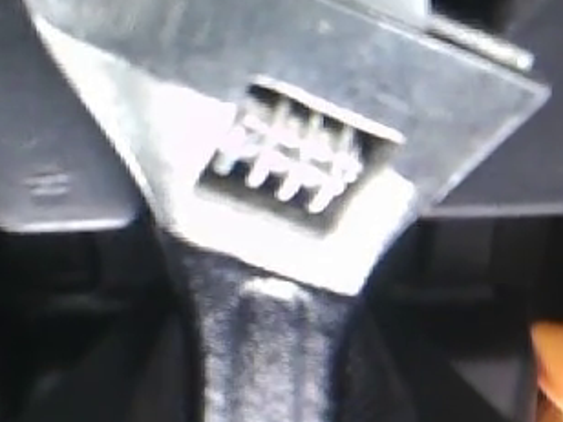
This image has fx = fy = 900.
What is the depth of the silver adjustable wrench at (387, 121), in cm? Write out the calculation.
Real size ~ 4.2 cm
Opposite edges: (141, 186), (537, 82)
Size in pixels = sqrt((537 - 141)**2 + (186 - 82)**2) = 409 px
Depth = focal length * real size / size in pixels = 900 * 4.2 / 409 = 9.2 cm
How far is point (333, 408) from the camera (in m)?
0.107
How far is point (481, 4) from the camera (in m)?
0.095
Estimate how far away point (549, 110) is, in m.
0.099
